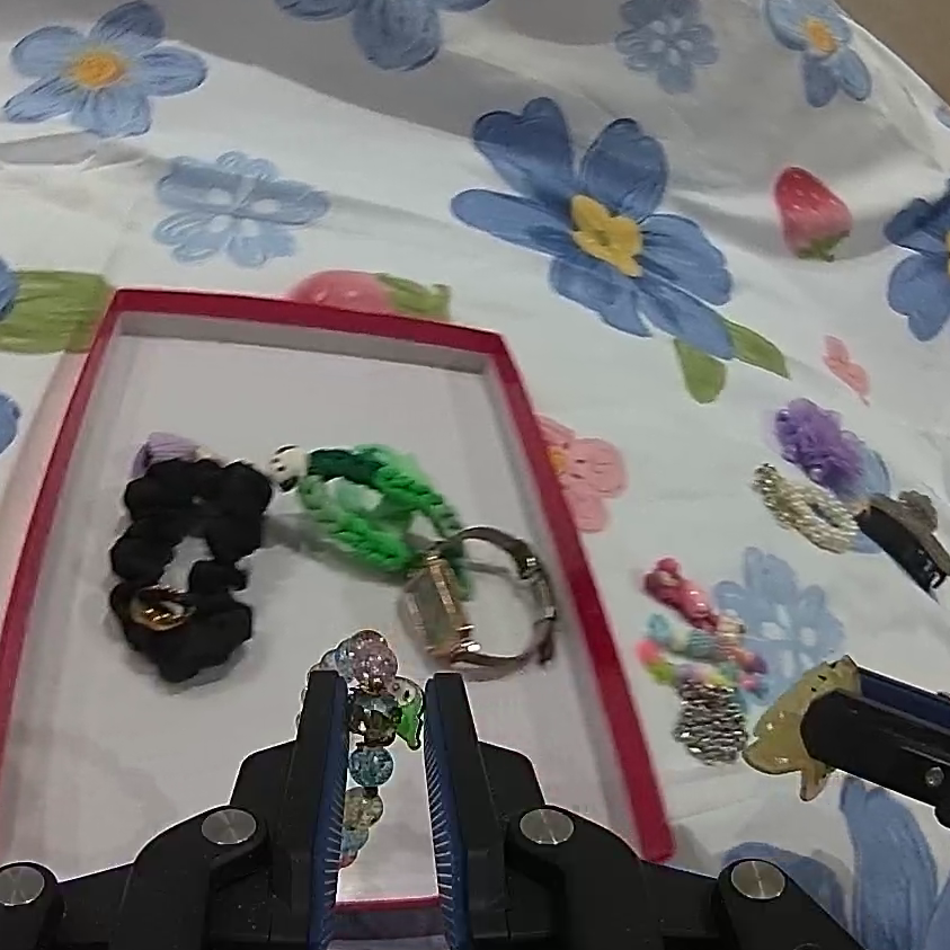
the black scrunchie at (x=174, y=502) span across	50mm
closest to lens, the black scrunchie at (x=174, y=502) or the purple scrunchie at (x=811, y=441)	the black scrunchie
